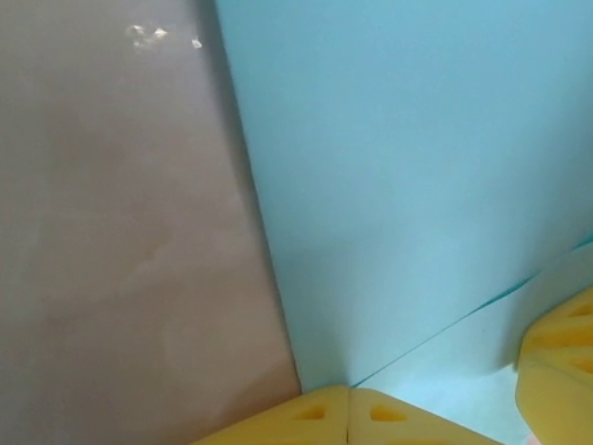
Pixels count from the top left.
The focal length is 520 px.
Input: Need the vertical delta between the gripper's pointing axis and the paper at [449, 66] in gripper coordinates. Reply in plain English.
Output: 0.06 meters up relative to the gripper axis.
Input: For the next grasp on the paper at [449, 66], shift left or shift right? Reply in plain English.
Output: I'd say right.
